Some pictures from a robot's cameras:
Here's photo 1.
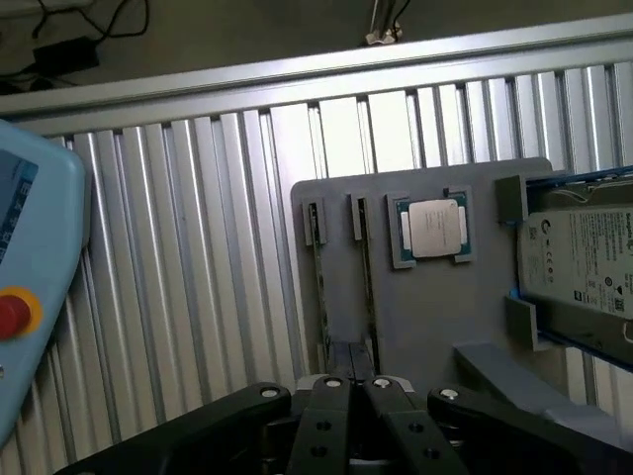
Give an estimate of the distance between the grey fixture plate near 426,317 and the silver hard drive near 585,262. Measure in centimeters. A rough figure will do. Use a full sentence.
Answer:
A string stretched from the grey fixture plate near 426,317 to the silver hard drive near 585,262 would measure 12 centimetres.
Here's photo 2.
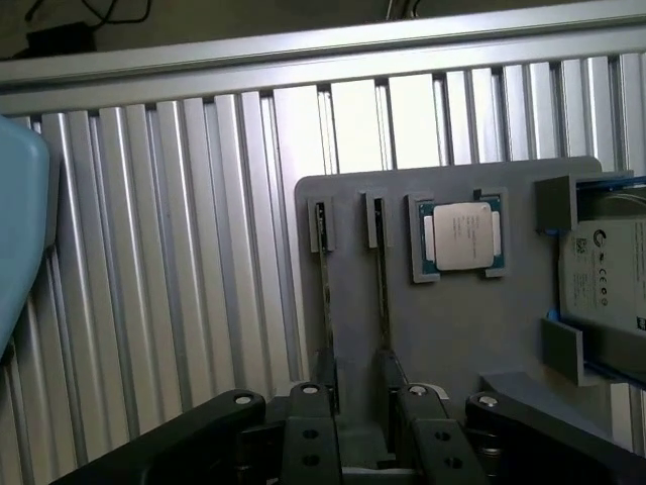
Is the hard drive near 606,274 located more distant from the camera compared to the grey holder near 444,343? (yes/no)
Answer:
No.
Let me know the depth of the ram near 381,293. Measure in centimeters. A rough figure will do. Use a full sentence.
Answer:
Along the camera's viewing axis, the ram near 381,293 is 26 centimetres out.
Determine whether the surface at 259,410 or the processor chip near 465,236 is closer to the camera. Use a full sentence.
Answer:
Out of the surface at 259,410 and the processor chip near 465,236, closest to the camera is the surface at 259,410.
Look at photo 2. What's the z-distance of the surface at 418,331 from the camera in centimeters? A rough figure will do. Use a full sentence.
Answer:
Seen from the camera, the surface at 418,331 lies at a depth of 27 centimetres.
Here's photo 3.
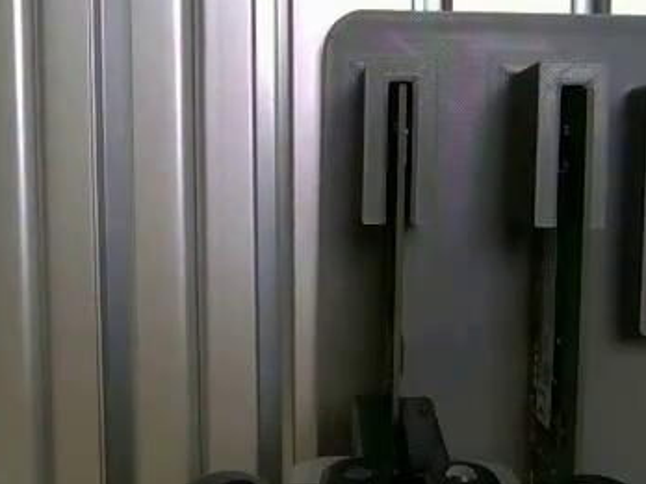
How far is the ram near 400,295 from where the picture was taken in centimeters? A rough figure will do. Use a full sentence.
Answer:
Along the camera's viewing axis, the ram near 400,295 is 17 centimetres out.
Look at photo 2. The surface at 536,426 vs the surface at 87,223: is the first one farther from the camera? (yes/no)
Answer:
No.
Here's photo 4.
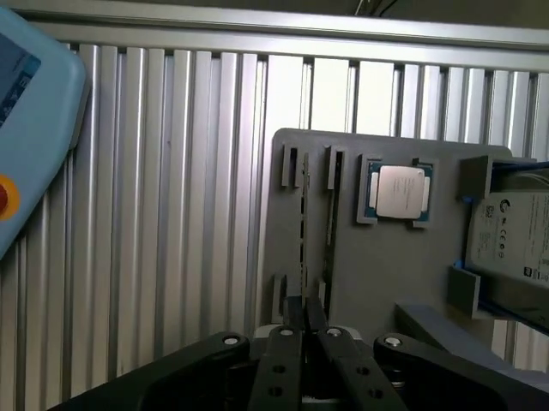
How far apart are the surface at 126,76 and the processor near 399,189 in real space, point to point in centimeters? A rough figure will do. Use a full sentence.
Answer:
The direct distance between the surface at 126,76 and the processor near 399,189 works out to 25 centimetres.
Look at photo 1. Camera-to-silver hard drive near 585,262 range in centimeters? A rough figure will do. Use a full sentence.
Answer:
The silver hard drive near 585,262 sits 23 centimetres from the camera.
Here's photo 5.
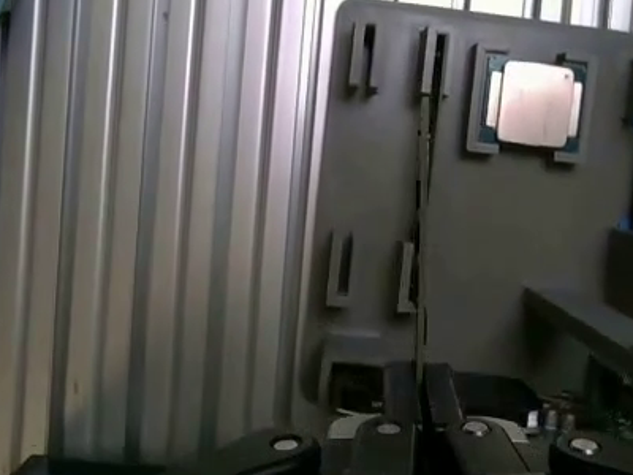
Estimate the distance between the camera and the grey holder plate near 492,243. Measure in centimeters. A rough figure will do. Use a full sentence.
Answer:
The distance from the camera to the grey holder plate near 492,243 comes out to 33 centimetres.
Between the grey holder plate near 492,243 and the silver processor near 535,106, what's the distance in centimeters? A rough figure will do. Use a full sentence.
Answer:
The real-world distance between the grey holder plate near 492,243 and the silver processor near 535,106 is approximately 8 centimetres.
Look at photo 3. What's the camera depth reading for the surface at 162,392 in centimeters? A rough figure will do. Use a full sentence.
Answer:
The photo places the surface at 162,392 at a depth of 19 centimetres.
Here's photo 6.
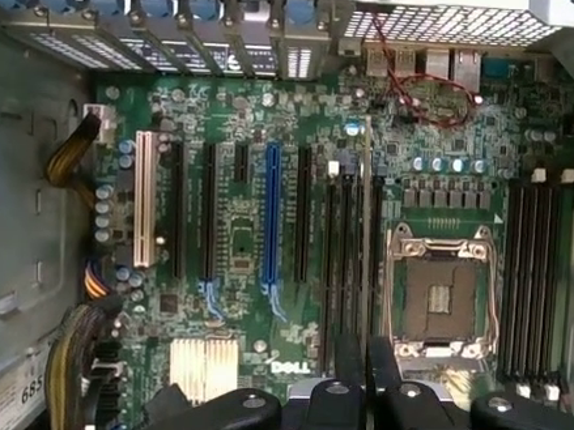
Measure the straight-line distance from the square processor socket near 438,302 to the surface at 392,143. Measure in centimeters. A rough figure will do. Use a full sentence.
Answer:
The segment joining the square processor socket near 438,302 and the surface at 392,143 has a length of 11 centimetres.
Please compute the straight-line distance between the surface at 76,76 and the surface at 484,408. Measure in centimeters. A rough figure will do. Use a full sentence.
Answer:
The straight-line distance between the surface at 76,76 and the surface at 484,408 is 31 centimetres.
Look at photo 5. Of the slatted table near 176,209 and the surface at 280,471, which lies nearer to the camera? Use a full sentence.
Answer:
Of the two, the slatted table near 176,209 and the surface at 280,471, the one nearest the camera is the surface at 280,471.
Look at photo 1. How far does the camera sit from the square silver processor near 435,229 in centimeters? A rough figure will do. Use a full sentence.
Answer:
The square silver processor near 435,229 appears at a camera distance of 29 centimetres.
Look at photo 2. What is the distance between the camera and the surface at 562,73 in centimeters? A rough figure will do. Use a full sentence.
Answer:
The photo places the surface at 562,73 at a depth of 27 centimetres.
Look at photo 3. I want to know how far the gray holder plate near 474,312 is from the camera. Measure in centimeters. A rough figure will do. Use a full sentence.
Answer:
Looking through the camera, the gray holder plate near 474,312 is about 18 centimetres away.
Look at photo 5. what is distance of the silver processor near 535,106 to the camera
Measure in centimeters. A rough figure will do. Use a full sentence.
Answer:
From the lens, the silver processor near 535,106 is about 31 centimetres away.
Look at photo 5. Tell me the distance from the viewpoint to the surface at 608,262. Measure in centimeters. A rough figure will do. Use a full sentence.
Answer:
In camera coordinates, the surface at 608,262 has a depth of 33 centimetres.
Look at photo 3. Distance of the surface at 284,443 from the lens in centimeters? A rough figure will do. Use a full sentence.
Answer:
The distance between the lens and the surface at 284,443 is 19 centimetres.
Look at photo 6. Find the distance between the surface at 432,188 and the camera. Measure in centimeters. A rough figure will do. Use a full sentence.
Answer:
From where the picture was taken, the surface at 432,188 is about 34 centimetres away.
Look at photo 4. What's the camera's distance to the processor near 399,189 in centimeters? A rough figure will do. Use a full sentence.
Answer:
By my estimate, the processor near 399,189 is 27 centimetres from the camera.
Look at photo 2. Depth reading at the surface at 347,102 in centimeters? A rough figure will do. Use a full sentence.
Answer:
The camera sees the surface at 347,102 at a depth of 27 centimetres.
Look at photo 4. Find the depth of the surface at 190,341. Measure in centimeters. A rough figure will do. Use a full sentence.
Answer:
The photo places the surface at 190,341 at a depth of 30 centimetres.
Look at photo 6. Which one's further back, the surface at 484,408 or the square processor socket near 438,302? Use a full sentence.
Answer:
When the surface at 484,408 and the square processor socket near 438,302 are compared by camera distance, the farther is the square processor socket near 438,302.
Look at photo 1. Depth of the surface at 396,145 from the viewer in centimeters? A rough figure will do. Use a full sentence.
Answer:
In camera coordinates, the surface at 396,145 has a depth of 31 centimetres.
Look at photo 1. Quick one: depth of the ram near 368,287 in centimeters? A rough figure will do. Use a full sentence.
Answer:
The depth of the ram near 368,287 is 30 centimetres.
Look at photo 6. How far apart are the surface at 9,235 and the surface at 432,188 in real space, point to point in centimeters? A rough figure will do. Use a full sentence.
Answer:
The distance separating the surface at 9,235 and the surface at 432,188 is roughly 25 centimetres.
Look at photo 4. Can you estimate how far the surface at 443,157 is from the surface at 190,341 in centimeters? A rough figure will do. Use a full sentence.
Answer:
A straight line from the surface at 190,341 to the surface at 443,157 would be 27 centimetres long.
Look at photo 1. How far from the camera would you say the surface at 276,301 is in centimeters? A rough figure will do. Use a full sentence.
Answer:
The z-distance from the camera to the surface at 276,301 is 32 centimetres.
